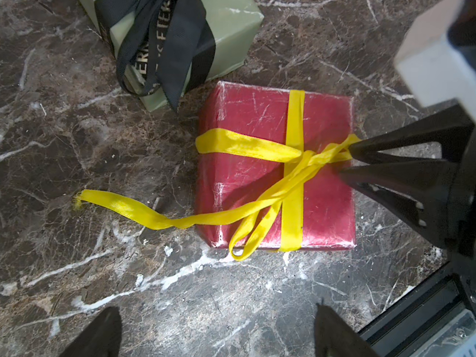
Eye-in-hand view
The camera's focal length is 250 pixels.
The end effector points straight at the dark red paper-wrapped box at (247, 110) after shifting 2.6 cm right and 4.5 cm up.
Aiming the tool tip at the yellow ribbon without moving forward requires 7.2 cm right and 1.1 cm up.
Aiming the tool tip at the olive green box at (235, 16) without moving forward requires 1.7 cm right and 11.2 cm up.
